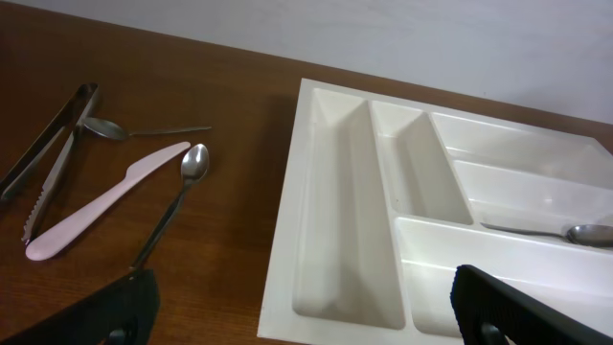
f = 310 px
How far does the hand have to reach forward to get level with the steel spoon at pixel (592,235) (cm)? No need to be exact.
21 centimeters.

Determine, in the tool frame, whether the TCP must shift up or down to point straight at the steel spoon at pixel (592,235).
Down.

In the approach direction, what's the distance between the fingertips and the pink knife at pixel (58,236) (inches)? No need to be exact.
5 inches.

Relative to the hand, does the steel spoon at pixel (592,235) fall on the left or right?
Right.

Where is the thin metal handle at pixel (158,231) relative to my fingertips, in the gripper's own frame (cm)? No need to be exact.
13 centimeters to the left; 9 centimeters down; 14 centimeters forward.

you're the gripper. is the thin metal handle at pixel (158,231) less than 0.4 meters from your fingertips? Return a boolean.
True

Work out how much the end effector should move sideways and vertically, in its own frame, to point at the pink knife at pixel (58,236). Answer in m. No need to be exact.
0.19 meters to the left; 0.07 meters down.

